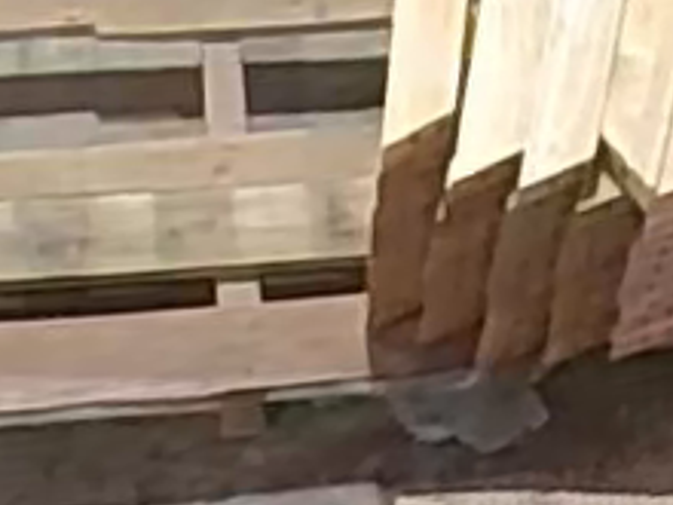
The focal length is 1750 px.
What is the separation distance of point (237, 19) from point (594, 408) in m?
0.543

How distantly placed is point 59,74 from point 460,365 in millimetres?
566

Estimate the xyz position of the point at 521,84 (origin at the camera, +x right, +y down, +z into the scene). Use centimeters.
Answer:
(14.6, -13.3, 137.5)

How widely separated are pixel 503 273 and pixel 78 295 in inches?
16.26

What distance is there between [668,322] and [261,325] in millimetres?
362

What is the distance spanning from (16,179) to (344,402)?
1.225 ft

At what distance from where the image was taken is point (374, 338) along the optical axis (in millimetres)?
1557

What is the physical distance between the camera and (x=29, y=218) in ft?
5.349

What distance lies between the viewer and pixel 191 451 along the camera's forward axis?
1632mm

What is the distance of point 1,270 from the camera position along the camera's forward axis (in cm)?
162.0

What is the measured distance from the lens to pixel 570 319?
1513 millimetres

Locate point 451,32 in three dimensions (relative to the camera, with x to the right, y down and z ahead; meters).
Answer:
(0.101, -0.194, 1.529)

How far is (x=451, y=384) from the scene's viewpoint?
160.3 cm

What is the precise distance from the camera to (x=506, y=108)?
1.361 metres

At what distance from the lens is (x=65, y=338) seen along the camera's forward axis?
5.220ft

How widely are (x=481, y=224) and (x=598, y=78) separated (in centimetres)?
16.0

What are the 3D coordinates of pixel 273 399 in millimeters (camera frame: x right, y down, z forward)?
(-56, 131, 1592)

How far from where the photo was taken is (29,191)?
5.425ft
